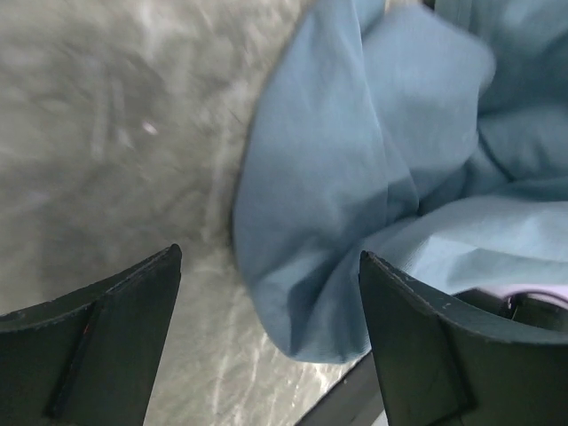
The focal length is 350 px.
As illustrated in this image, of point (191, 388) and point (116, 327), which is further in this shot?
point (191, 388)

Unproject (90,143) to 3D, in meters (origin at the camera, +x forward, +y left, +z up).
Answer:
(0.124, 0.069, 0.026)

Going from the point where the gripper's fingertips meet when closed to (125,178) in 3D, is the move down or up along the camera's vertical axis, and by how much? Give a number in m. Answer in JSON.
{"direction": "up", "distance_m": 0.032}

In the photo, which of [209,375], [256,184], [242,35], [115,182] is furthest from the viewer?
[209,375]

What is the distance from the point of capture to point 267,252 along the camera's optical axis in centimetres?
17.9

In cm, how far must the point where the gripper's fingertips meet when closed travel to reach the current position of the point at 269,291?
3.6

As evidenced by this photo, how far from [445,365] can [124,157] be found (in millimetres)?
125

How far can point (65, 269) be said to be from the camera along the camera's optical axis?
0.130 meters

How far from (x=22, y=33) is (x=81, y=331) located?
0.091 metres

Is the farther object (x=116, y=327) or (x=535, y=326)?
(x=535, y=326)

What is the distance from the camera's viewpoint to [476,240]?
16.1 centimetres

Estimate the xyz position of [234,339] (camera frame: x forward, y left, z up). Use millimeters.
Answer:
(205, 28, -74)

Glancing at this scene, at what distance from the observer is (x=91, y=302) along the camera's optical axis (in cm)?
8.6

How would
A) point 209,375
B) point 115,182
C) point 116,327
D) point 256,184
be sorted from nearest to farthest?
point 116,327 < point 115,182 < point 256,184 < point 209,375

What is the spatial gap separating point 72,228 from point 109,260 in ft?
0.066

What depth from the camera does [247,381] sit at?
224 millimetres

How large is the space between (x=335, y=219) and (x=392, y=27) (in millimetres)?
115

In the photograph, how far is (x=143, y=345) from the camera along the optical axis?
0.362 feet

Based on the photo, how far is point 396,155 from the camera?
212 millimetres

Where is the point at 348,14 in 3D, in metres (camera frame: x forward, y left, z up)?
(0.173, -0.033, 0.101)

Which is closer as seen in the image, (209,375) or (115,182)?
(115,182)

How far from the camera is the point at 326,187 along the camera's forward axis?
184 mm

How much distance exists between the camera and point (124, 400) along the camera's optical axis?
9.8cm

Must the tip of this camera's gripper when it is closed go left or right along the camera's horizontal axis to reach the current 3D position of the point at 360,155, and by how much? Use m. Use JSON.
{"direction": "right", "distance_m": 0.049}

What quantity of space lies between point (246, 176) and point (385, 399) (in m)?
0.113

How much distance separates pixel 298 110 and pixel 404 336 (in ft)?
0.395

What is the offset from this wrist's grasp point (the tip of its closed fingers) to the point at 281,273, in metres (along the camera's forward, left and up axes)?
(0.028, -0.005, -0.012)
